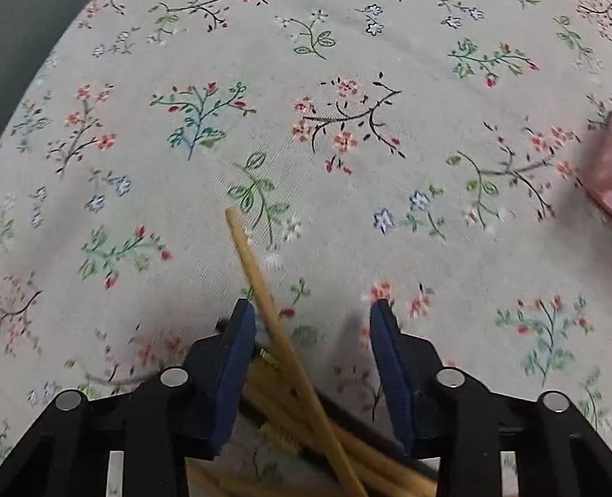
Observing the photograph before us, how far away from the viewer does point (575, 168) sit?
163 millimetres

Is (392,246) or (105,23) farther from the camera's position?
(105,23)

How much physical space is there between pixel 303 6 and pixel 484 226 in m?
0.172

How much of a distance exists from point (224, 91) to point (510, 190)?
16.8 cm

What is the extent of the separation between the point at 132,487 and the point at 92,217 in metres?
0.177

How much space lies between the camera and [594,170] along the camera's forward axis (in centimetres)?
14.5

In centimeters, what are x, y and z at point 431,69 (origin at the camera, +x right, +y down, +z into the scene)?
(7.2, -10.1, 17.9)

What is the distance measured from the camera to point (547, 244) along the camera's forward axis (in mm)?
161

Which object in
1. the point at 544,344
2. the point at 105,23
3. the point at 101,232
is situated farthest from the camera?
the point at 105,23

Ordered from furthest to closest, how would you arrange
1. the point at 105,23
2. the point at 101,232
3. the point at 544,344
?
the point at 105,23, the point at 101,232, the point at 544,344

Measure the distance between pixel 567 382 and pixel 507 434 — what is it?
0.130 meters

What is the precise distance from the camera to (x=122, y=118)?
19.3cm

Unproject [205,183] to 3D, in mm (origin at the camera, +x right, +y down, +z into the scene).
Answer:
(-53, -34, 183)

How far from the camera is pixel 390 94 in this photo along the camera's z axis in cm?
18.0

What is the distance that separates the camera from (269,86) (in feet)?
0.614

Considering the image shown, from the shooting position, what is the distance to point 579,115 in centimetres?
16.7

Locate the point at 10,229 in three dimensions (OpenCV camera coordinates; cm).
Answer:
(-20.9, -0.8, 19.2)

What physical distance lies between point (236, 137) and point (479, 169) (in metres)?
0.131

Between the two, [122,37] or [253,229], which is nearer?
[253,229]

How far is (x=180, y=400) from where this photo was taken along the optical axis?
0.250 feet

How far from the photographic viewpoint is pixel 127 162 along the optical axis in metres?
0.188

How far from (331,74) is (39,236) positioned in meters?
0.208

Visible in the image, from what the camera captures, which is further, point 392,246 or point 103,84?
point 103,84
